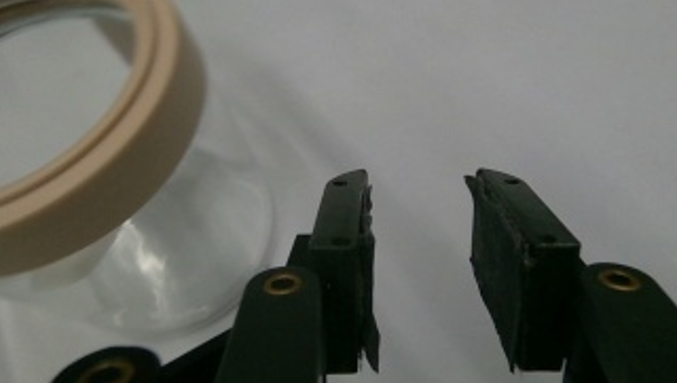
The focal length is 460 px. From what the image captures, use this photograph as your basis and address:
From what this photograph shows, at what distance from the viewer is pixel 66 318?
17.6 cm

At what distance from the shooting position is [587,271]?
0.067m

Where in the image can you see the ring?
(94,170)

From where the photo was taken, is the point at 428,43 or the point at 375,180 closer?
the point at 375,180

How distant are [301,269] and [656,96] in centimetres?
18.8

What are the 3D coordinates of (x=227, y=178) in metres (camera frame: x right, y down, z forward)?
(-0.045, -0.005, 0.193)

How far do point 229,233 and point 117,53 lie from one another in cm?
11.8

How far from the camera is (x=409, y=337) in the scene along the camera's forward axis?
155 millimetres

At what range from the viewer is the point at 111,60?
232 mm

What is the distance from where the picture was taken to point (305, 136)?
0.197 meters

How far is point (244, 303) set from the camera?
66 mm

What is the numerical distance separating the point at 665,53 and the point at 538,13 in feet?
0.197

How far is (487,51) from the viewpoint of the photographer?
0.205 metres

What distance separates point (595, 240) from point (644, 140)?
0.051m

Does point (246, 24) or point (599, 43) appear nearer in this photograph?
point (599, 43)

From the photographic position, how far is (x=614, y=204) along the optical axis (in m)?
0.165

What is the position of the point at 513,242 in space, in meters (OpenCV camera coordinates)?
(0.029, 0.008, 0.073)

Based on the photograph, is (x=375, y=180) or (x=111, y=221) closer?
(x=111, y=221)
